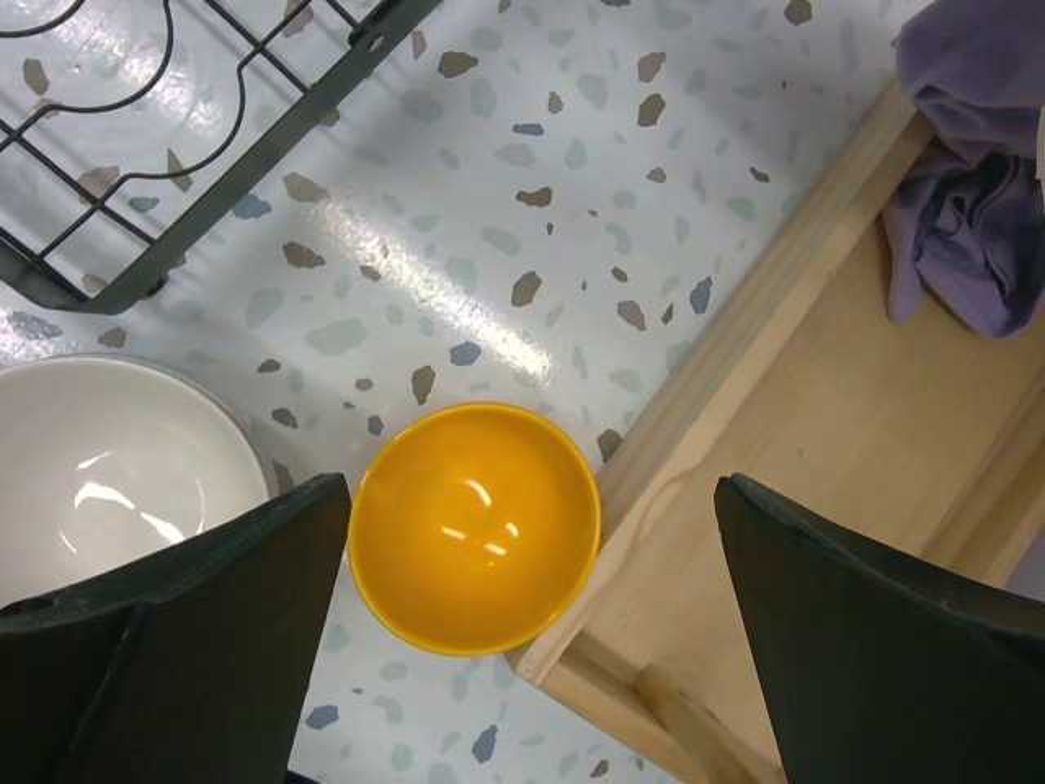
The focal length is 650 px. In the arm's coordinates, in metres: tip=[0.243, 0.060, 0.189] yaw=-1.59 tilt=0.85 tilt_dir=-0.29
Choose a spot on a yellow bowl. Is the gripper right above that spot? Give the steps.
Yellow bowl: pixel (477, 513)
Going straight down, the gripper lands at: (442, 425)
Offset right in the image ≈ 0.021 m
Offset up in the image ≈ -0.047 m
Image right, in the arm's axes = (cos(yaw), sin(yaw)) = (cos(-1.59), sin(-1.59)) = (-0.019, -1.000)
Image up, in the arm's axes = (-sin(yaw), cos(yaw)) = (1.000, -0.019)
Move = offset right × image right + offset up × image up = 0.021 × (-0.019, -1.000) + (-0.047) × (1.000, -0.019) = (-0.047, -0.020) m
New position = tip + move = (0.243, 0.060) + (-0.047, -0.020) = (0.196, 0.040) m
Length of the move = √((-0.047)² + (-0.020)²) = 0.051 m
Lined up (within 0.02 m)? 0.051 ≥ 0.02, so no
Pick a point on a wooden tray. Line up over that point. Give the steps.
Wooden tray: pixel (902, 432)
Going straight down, the gripper lands at: (442, 425)
Offset right in the image ≈ 0.299 m
Offset up in the image ≈ -0.016 m
Image right, in the arm's axes = (cos(yaw), sin(yaw)) = (cos(-1.59), sin(-1.59)) = (-0.019, -1.000)
Image up, in the arm's axes = (-sin(yaw), cos(yaw)) = (1.000, -0.019)
Move = offset right × image right + offset up × image up = 0.299 × (-0.019, -1.000) + (-0.016) × (1.000, -0.019) = (-0.022, -0.299) m
New position = tip + move = (0.243, 0.060) + (-0.022, -0.299) = (0.221, -0.239) m
Length of the move = √((-0.022)² + (-0.299)²) = 0.300 m
Already lined up (within 0.02 m)? 0.300 ≥ 0.02, so no
